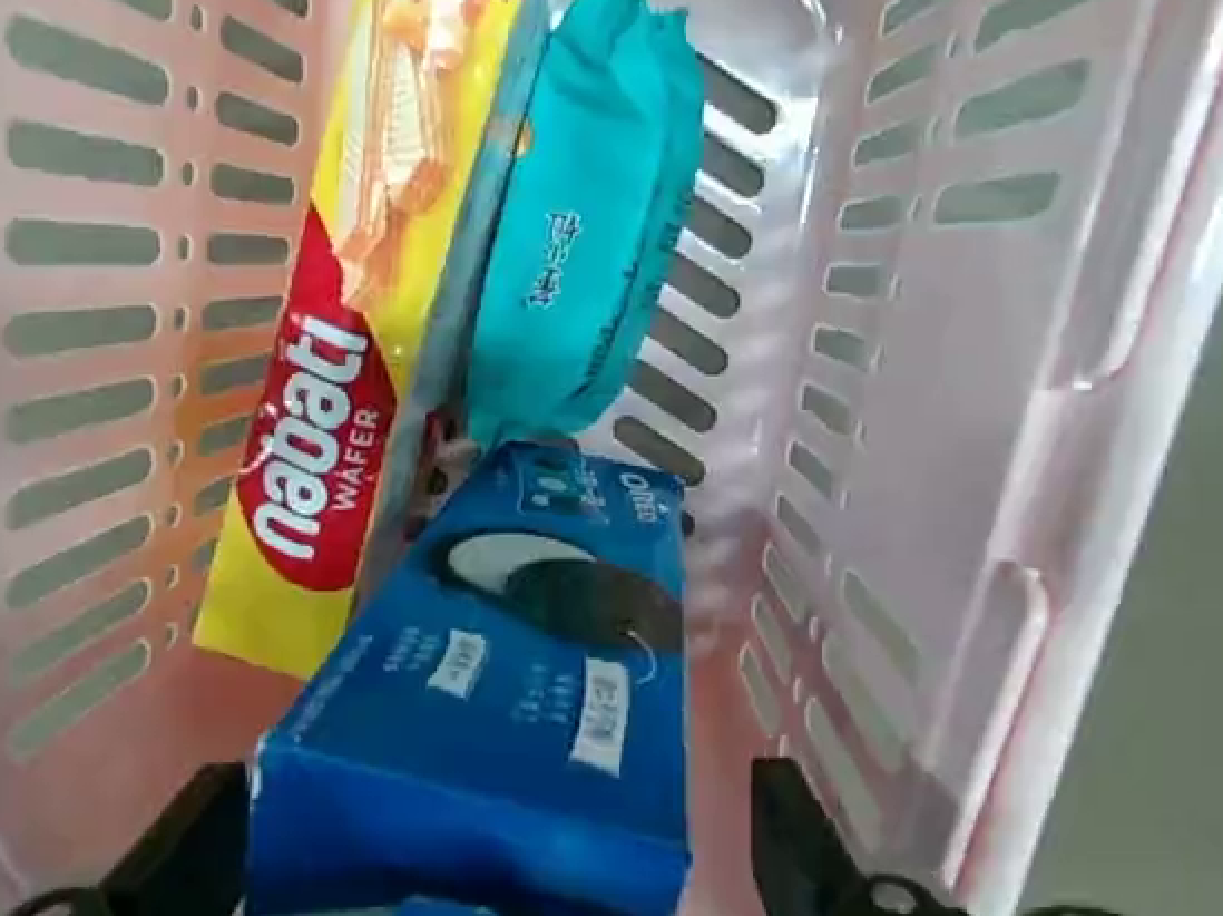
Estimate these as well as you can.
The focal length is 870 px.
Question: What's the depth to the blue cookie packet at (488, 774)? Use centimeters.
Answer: 11.6 cm

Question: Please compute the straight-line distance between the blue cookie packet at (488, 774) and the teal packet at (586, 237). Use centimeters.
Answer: 14.3 cm

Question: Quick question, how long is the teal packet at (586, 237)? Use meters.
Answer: 0.110 m

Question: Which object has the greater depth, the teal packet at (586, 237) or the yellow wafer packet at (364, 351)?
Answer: The teal packet

